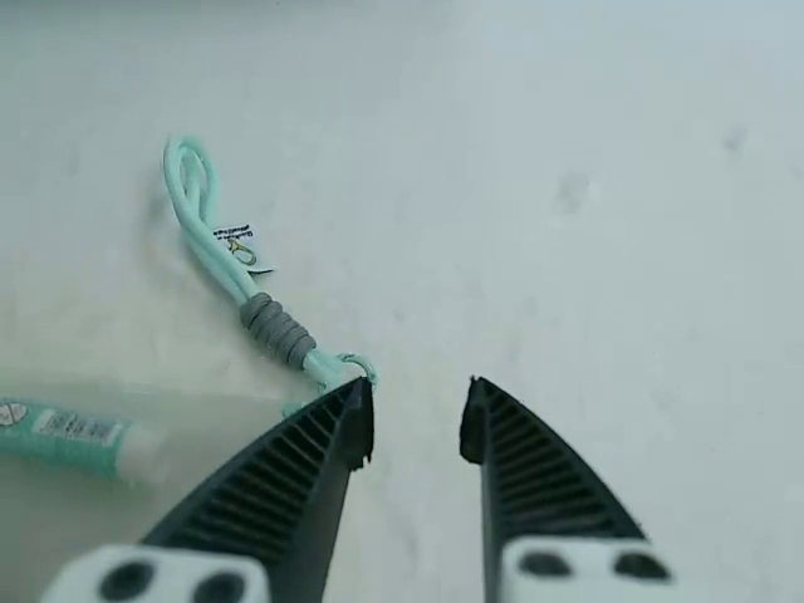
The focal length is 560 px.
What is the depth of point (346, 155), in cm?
31.0
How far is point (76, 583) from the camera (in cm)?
7.0
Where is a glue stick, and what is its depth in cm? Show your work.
Pixel: (121, 449)
Endpoints: (76, 467), (88, 415)
Apparent size = sqrt((88 - 76)^2 + (467 - 415)^2) = 53 px
Actual size: about 1.8 cm
Distance = focal length * actual size / apparent size = 560 * 1.8 / 53 = 19.0 cm
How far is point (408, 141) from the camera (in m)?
0.32
